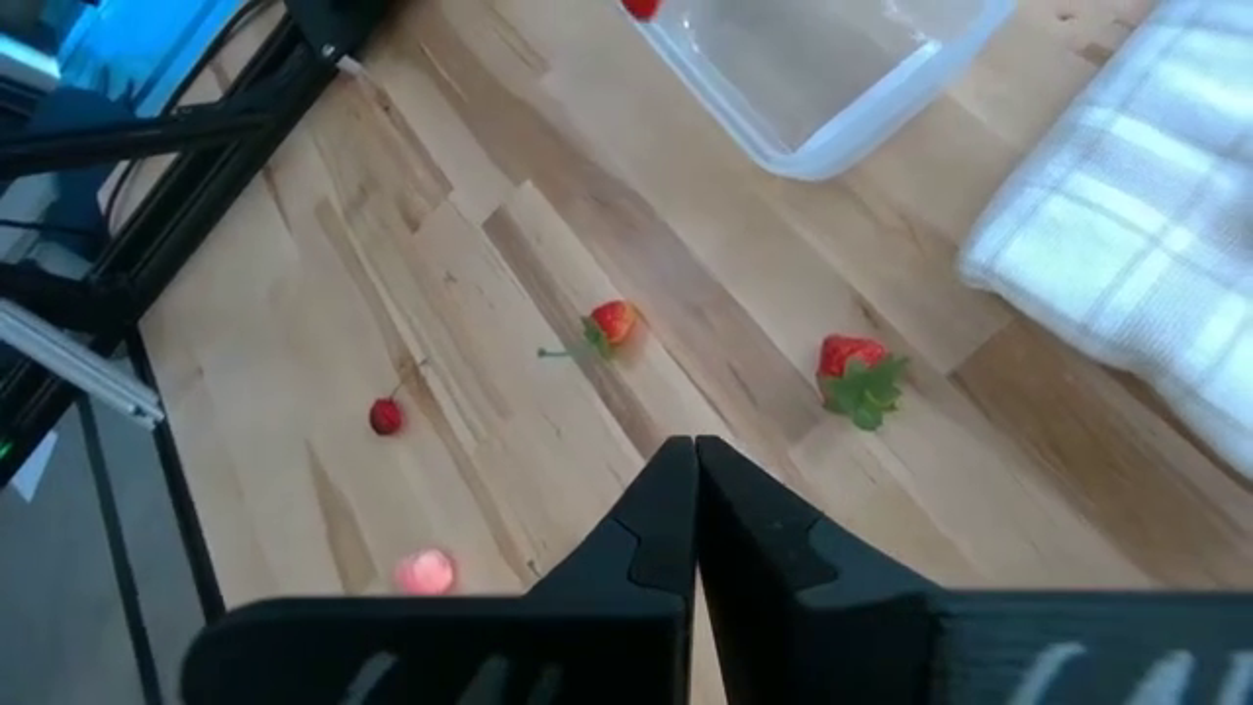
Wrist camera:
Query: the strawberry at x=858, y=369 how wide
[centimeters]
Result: About 3.6 centimeters across.
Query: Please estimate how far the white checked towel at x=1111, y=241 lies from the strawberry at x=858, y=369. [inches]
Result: Looks like 3.8 inches.
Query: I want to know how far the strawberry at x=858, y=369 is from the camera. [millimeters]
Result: Looks like 257 millimeters.
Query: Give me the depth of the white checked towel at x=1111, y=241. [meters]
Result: That's 0.222 meters.
